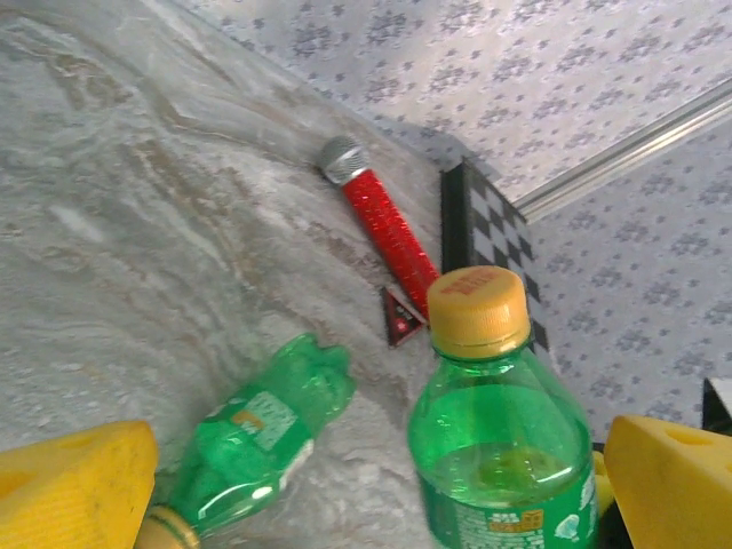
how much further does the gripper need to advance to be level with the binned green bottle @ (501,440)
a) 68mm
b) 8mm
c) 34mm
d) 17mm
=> c
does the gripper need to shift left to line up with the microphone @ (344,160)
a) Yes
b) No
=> a
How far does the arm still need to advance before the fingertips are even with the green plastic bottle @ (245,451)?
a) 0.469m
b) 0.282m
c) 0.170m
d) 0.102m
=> d
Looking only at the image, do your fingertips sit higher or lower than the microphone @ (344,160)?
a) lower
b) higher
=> a
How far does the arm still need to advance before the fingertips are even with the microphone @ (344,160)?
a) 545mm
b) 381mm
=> b
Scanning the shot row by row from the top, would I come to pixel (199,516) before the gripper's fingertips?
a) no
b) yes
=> a
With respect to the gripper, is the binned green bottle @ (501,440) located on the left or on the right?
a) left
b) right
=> b
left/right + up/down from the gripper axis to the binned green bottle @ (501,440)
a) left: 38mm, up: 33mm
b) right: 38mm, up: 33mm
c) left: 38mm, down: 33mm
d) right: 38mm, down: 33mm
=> d
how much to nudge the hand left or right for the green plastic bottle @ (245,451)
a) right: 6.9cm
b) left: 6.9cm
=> b
